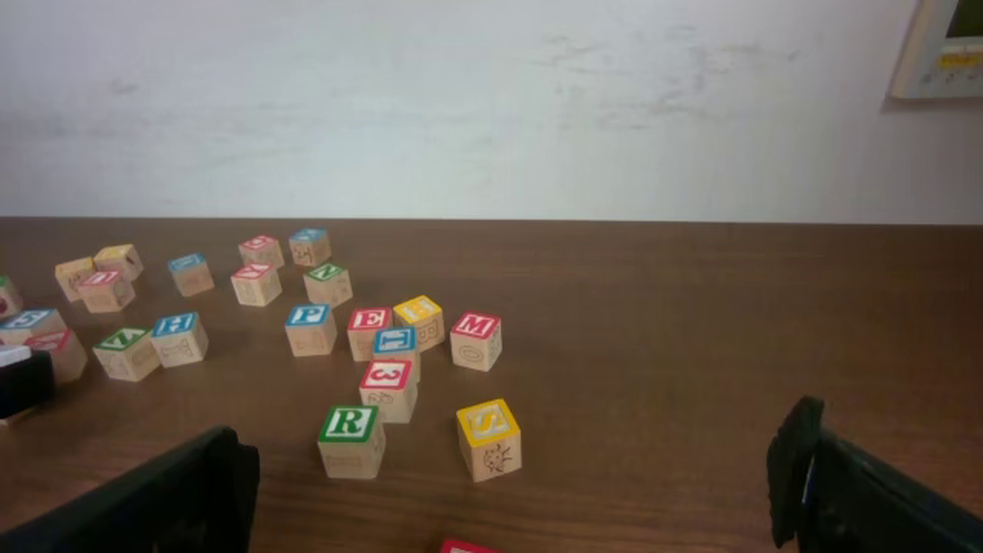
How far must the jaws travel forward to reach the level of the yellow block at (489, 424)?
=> It's 15.7 cm.
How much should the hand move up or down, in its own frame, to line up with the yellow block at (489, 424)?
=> It's 13.0 cm down in the gripper's frame.
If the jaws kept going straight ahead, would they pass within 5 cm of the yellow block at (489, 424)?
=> No
